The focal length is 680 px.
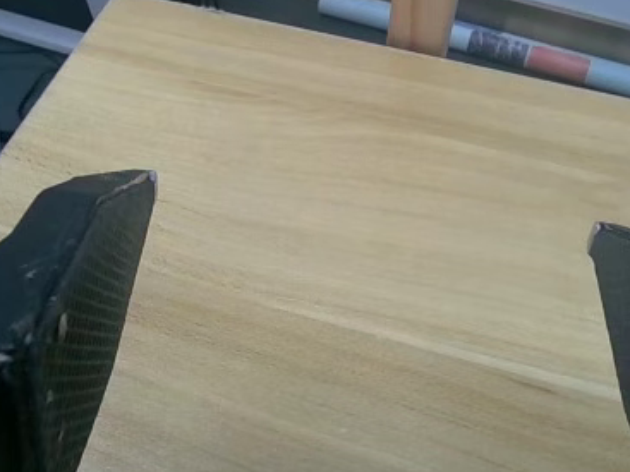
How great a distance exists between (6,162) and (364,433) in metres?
0.14

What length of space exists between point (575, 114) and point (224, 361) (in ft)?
0.44

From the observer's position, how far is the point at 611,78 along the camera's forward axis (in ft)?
3.91

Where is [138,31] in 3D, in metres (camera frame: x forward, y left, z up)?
(0.246, 0.065, 0.075)

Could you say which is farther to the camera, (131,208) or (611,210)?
(611,210)

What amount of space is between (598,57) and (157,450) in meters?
1.25

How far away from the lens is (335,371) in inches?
7.03

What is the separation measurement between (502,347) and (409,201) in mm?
50

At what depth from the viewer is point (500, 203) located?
0.659ft

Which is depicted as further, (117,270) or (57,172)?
(57,172)

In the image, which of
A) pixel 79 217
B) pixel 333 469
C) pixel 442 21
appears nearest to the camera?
pixel 79 217

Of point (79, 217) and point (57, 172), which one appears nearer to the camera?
point (79, 217)

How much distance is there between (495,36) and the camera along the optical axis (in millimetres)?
1215

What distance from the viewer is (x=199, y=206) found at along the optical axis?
0.671ft

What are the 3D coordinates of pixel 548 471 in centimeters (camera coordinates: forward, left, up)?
(16.4, -5.6, -5.6)

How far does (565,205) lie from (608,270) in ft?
0.34

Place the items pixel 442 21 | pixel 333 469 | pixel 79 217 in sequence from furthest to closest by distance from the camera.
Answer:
1. pixel 442 21
2. pixel 333 469
3. pixel 79 217

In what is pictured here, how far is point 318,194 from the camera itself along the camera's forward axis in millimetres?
204

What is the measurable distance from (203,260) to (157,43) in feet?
0.30

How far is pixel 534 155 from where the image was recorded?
0.684 ft

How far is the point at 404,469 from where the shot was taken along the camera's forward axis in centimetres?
16.7

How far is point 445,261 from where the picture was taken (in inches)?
7.58

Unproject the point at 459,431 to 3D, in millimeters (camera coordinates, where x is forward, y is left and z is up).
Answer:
(170, -35, -48)
